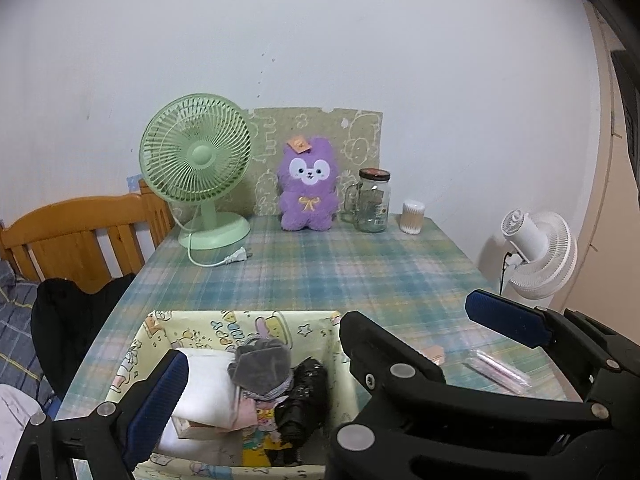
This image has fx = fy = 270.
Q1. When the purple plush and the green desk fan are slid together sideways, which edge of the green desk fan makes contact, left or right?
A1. right

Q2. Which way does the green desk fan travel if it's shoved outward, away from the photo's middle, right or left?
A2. left

